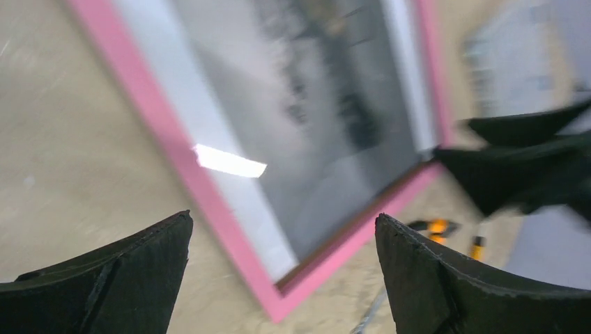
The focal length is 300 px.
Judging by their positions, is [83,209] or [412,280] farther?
[83,209]

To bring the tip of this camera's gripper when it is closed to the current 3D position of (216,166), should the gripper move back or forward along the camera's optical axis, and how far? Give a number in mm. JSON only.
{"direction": "forward", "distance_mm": 111}

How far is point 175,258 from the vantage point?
12.5 cm

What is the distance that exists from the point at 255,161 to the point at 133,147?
10.1 centimetres

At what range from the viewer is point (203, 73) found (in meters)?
0.239

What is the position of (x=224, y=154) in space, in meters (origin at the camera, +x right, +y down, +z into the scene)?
(-0.066, -0.014, 0.261)

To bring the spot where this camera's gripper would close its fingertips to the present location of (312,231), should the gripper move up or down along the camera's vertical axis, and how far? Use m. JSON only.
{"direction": "down", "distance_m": 0.046}

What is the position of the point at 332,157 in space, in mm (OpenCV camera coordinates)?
(36, -13, 335)

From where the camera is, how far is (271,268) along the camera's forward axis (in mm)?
318

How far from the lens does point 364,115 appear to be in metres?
0.349

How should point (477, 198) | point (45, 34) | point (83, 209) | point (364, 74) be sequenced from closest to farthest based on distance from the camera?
point (45, 34) < point (83, 209) < point (477, 198) < point (364, 74)

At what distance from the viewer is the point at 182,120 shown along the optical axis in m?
0.236

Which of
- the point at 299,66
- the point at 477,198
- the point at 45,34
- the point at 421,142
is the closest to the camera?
the point at 45,34

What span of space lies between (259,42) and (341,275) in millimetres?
286

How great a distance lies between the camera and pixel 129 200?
0.223m

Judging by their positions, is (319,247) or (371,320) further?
(371,320)

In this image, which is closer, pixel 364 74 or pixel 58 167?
pixel 58 167

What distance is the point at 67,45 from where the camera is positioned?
0.628 ft

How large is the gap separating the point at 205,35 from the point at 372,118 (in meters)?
0.207

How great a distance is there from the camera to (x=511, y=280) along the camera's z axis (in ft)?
0.230

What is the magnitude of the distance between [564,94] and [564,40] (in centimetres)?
12.9

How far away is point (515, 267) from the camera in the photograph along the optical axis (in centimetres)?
70.0

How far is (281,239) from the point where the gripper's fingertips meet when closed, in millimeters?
176

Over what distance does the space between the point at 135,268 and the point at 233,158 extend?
0.584ft

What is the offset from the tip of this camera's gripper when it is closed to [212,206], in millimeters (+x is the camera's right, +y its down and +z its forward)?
(-70, 8, 116)

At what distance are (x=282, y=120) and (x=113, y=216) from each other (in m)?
0.161

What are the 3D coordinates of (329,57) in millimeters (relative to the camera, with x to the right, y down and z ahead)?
(31, -115, 307)
